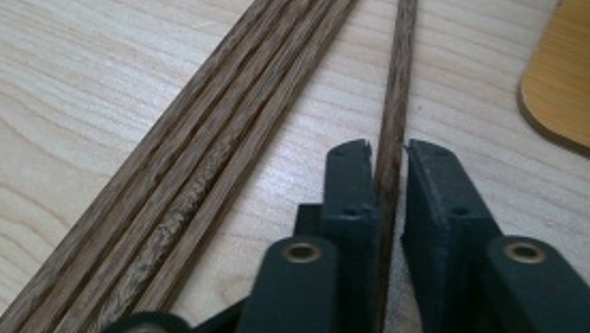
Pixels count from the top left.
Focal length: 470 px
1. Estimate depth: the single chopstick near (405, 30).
Approx. 128mm
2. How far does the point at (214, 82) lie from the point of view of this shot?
Approx. 130mm
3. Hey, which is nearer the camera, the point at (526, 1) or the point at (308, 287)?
The point at (308, 287)
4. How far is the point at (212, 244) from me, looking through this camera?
Approx. 117mm
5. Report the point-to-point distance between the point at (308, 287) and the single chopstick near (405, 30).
Approx. 91mm
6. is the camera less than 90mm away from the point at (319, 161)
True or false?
False
